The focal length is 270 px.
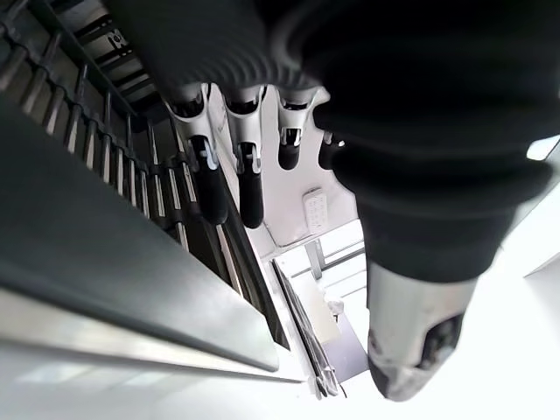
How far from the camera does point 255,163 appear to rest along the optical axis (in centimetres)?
15.2

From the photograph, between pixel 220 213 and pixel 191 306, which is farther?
pixel 220 213

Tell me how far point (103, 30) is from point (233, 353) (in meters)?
0.375

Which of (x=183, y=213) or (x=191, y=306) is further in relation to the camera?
(x=183, y=213)

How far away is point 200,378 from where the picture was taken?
0.068 m

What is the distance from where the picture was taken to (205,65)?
72mm

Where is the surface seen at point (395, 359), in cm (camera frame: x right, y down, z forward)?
(3.1, 3.7, 7.6)

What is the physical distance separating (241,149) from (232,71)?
71 millimetres

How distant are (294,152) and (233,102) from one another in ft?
0.178

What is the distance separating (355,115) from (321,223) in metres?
0.984

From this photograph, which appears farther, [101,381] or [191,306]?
[191,306]

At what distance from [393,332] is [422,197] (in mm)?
40

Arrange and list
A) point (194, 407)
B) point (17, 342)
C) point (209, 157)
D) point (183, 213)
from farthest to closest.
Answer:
point (183, 213) → point (209, 157) → point (194, 407) → point (17, 342)

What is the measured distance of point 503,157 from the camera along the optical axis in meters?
0.051

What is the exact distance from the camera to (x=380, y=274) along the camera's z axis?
71 mm

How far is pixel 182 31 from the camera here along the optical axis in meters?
0.061

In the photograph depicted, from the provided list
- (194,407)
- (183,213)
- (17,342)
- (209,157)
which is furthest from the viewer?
(183,213)

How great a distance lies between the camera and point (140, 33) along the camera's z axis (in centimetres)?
6.2

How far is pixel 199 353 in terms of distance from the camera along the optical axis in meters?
0.066

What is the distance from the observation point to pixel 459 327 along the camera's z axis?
73 millimetres

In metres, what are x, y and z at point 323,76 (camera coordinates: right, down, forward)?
(0.008, -0.031, 0.058)

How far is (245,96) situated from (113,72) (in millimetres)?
298

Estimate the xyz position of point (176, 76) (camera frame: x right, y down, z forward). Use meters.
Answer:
(-0.031, -0.043, 0.079)
